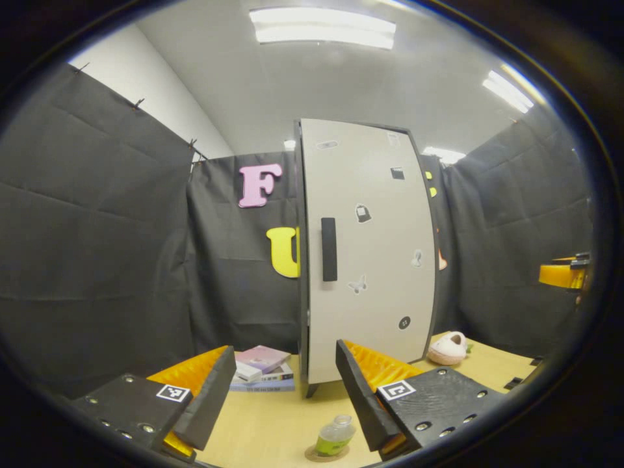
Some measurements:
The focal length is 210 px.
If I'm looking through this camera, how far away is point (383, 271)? Roughly 0.48 m.
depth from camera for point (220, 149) Roughly 2.71 m.
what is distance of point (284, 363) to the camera Roughly 0.68 m.
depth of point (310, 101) Roughly 2.29 m.
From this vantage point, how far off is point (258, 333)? Roughly 1.02 m.
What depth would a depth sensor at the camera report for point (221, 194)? Roughly 1.30 m.
